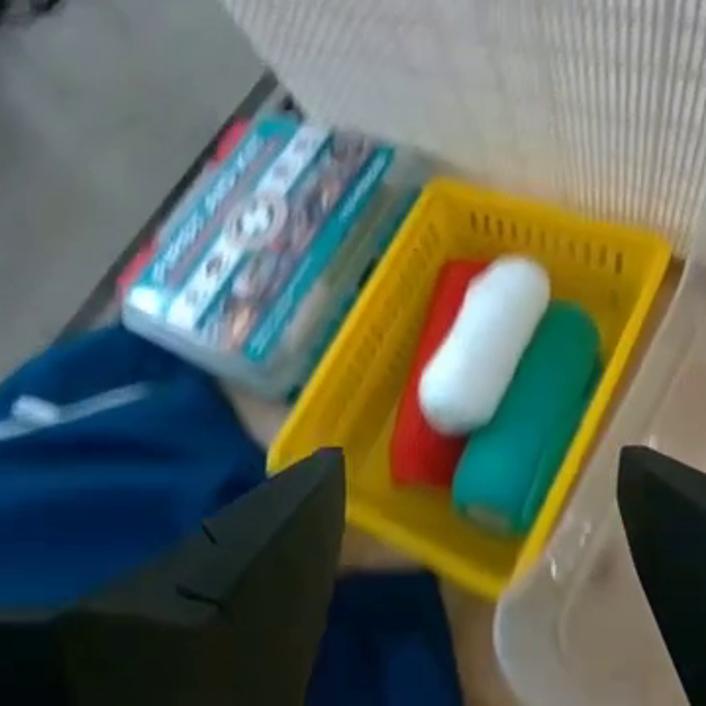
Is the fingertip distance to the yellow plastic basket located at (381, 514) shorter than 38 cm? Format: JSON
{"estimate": true}
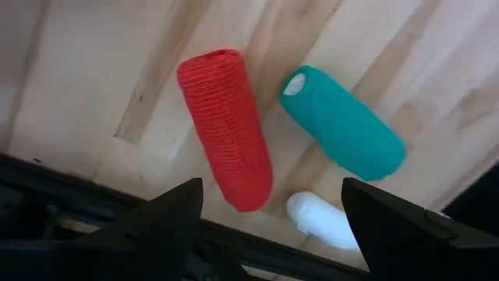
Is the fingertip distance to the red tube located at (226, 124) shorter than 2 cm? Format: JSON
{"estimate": false}
